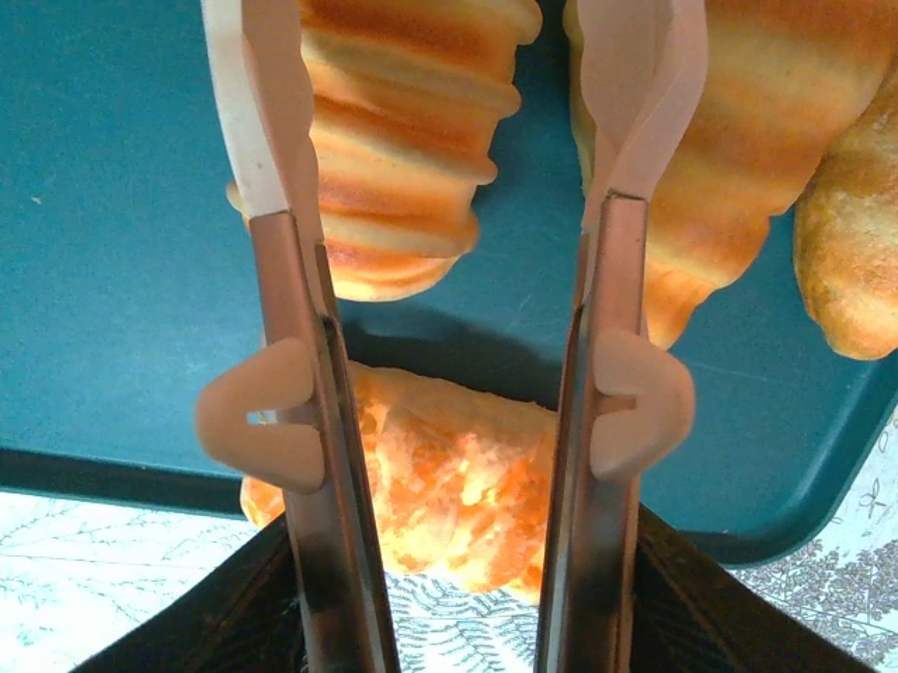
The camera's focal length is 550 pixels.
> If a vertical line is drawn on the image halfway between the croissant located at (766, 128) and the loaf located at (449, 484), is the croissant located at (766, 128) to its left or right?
Right
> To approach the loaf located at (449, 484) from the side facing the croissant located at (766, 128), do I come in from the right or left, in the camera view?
Right
